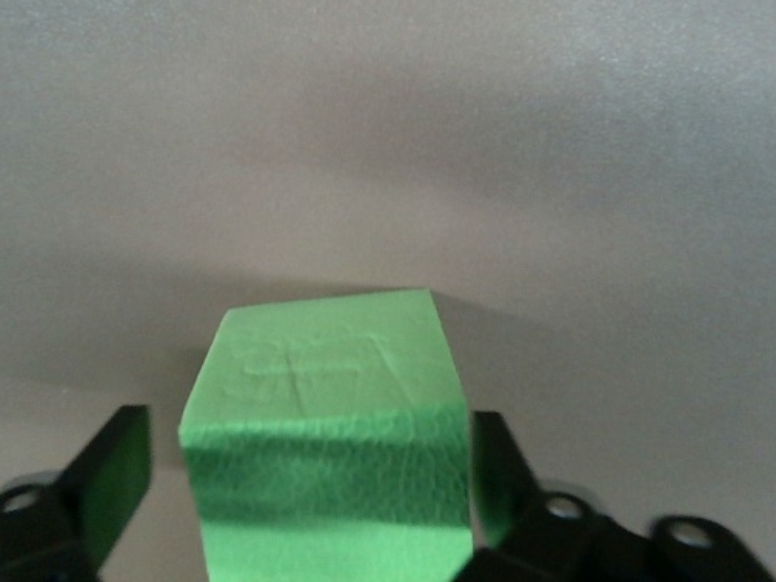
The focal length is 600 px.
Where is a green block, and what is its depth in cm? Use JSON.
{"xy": [324, 428], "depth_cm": 12.2}
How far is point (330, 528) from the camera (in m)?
0.13
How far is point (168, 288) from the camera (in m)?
0.18
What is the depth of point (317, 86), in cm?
15.9
